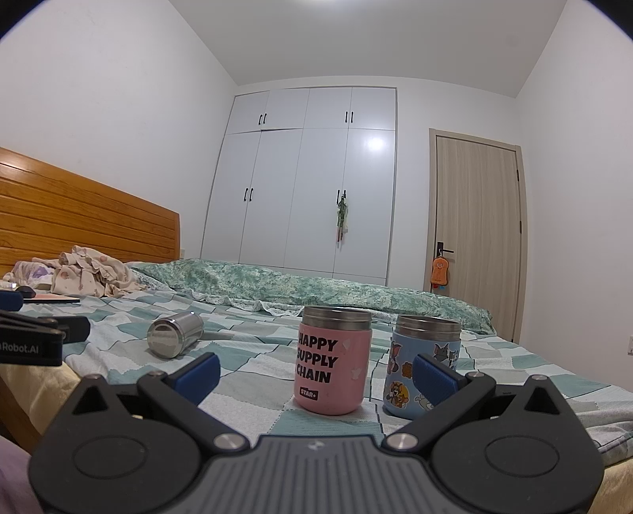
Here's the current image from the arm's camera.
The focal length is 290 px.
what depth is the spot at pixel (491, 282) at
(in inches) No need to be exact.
I'd estimate 84 in.
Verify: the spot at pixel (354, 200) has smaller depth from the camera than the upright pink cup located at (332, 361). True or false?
False
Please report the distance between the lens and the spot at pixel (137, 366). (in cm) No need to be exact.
Estimated at 33 cm.
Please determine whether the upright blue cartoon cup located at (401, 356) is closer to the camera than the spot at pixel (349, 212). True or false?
True
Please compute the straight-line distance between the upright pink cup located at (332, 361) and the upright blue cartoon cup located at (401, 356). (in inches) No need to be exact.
roughly 3 in
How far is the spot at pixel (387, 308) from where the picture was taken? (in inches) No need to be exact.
It's 44 in away.
